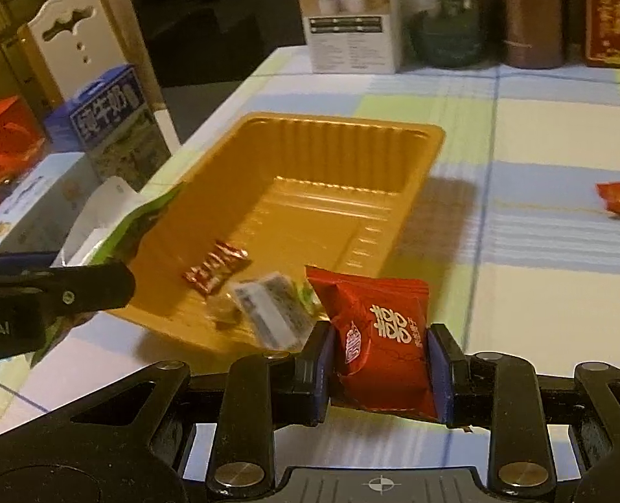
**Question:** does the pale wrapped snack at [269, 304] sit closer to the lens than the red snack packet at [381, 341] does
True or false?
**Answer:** False

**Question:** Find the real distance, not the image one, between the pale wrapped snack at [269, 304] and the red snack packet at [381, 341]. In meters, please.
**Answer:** 0.235

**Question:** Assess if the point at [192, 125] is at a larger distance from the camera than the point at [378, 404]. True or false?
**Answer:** True

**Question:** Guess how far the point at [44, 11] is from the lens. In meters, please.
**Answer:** 1.169

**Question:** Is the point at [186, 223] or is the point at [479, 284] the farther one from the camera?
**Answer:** point at [186, 223]

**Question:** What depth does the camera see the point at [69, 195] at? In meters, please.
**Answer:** 0.847

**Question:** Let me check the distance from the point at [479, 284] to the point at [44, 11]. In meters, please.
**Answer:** 1.444

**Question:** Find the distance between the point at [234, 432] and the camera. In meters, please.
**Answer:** 0.072

